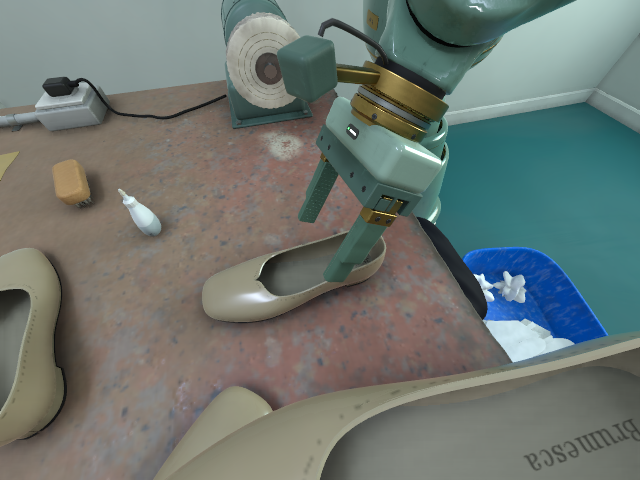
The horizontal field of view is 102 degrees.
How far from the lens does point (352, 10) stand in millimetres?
1188

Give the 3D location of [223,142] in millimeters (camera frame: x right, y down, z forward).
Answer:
(-189, -191, 505)

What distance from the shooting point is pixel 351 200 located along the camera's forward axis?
0.412m

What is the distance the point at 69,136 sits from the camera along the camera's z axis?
0.522m

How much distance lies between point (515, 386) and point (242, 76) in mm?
452

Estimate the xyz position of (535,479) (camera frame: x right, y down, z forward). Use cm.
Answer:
(7.5, 8.4, 9.0)

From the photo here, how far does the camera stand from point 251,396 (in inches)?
9.32

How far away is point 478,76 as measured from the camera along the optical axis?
1624 mm

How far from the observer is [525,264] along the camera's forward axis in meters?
1.085

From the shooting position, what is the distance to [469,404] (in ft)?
0.342

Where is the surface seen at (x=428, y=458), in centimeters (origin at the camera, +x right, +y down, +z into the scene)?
(4.1, 8.2, 9.7)

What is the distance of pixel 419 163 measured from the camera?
170 millimetres

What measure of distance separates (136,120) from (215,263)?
0.436m

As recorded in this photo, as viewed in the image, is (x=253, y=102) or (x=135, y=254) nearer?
(x=135, y=254)

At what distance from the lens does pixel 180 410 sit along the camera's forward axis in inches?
9.91

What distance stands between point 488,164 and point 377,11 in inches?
55.92

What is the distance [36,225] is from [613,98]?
3.110m

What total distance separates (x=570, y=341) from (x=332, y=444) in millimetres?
1254

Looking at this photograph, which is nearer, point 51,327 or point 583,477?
point 583,477

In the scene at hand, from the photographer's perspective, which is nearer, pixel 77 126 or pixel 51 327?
pixel 51 327

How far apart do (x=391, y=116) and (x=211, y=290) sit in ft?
0.840

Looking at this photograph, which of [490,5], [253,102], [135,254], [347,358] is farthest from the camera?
[253,102]

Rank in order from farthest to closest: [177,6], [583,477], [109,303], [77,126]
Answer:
[177,6] > [77,126] > [109,303] > [583,477]
